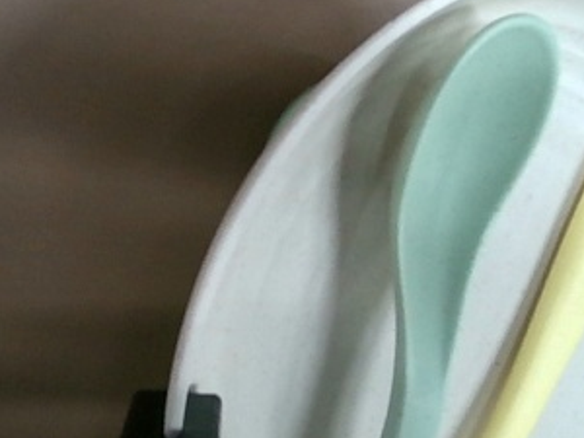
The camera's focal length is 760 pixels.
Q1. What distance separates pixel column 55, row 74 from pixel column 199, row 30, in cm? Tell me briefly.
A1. About 4.5 cm, straight-line.

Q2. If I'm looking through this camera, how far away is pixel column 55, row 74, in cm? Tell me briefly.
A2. I'd say 20.3 cm.

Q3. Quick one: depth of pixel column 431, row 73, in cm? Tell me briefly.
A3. About 16.7 cm.

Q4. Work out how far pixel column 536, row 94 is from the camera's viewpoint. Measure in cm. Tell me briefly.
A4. Roughly 17.0 cm from the viewpoint.

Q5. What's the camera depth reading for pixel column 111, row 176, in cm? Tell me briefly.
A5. About 21.9 cm from the camera.

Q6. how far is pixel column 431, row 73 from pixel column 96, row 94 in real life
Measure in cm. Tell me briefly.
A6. Around 9.6 cm, point to point.

